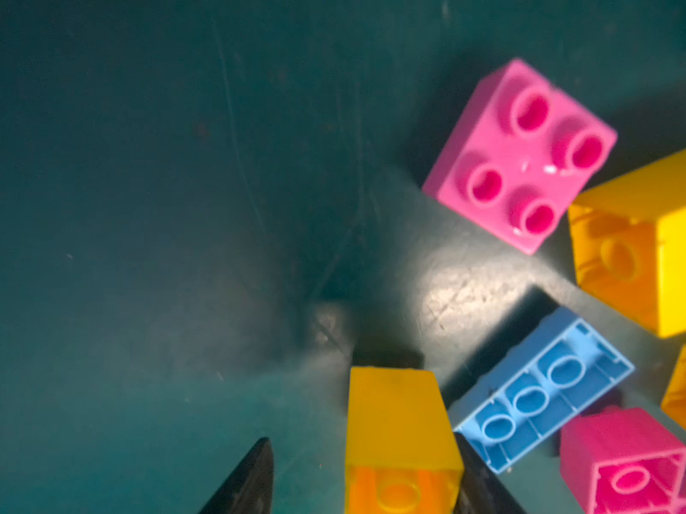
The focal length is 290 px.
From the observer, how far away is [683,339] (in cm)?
10.2

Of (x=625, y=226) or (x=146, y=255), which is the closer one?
(x=625, y=226)

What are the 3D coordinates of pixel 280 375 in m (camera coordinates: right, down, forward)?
(-0.025, 0.045, 0.115)

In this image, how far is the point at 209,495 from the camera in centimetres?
13.9

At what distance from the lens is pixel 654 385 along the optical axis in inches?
4.27

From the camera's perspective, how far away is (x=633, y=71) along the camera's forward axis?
7.8 centimetres

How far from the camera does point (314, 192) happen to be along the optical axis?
0.093 meters

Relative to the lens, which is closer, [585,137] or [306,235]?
[585,137]

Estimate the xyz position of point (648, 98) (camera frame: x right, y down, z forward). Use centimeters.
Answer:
(8.5, -4.1, 8.0)

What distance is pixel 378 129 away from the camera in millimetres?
87

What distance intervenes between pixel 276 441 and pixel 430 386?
7.7 cm

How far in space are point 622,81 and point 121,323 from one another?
0.176 m

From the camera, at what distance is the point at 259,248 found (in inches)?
3.91

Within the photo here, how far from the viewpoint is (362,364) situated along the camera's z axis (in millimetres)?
111

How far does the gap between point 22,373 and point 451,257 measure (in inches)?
6.87

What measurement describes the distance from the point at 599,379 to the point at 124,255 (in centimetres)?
17.4

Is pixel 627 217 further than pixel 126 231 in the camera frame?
No
